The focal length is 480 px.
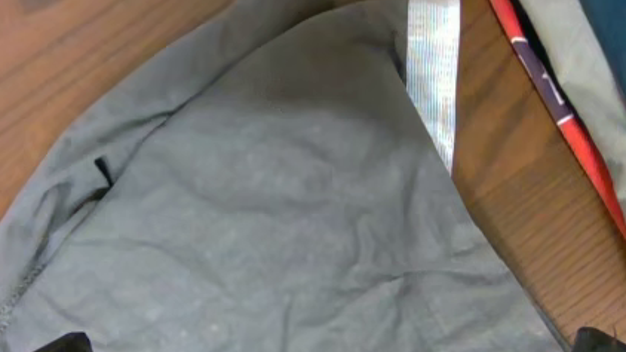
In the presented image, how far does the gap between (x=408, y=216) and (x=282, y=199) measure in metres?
0.069

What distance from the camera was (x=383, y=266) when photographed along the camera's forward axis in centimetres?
25.3

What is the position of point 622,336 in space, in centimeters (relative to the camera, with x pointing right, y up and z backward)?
(15.3, -7.9, -22.8)

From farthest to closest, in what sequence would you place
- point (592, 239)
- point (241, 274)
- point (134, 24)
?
point (134, 24) > point (241, 274) > point (592, 239)

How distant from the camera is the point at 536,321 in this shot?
0.236 m

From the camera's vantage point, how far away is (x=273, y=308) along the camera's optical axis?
0.262 m

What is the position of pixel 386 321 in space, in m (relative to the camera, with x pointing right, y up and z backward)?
(0.039, -0.077, -0.250)

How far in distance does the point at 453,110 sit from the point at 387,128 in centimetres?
3.6

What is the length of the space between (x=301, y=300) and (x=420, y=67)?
141 millimetres

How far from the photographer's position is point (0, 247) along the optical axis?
0.278 metres

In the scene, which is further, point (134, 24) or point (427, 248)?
point (134, 24)

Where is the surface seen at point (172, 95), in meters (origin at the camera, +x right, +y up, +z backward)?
(-0.081, 0.046, -0.285)

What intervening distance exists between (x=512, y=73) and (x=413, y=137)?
0.061 meters

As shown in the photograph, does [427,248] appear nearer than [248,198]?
Yes

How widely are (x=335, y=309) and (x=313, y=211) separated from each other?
0.177 ft

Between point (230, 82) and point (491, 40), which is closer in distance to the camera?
point (491, 40)

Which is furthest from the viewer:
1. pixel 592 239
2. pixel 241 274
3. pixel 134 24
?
pixel 134 24

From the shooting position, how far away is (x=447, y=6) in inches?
10.06

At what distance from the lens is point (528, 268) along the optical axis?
0.240m

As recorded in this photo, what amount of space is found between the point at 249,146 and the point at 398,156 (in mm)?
83

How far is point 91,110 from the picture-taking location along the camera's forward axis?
0.948 feet

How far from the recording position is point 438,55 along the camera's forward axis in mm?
257

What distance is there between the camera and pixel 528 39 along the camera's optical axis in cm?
23.6
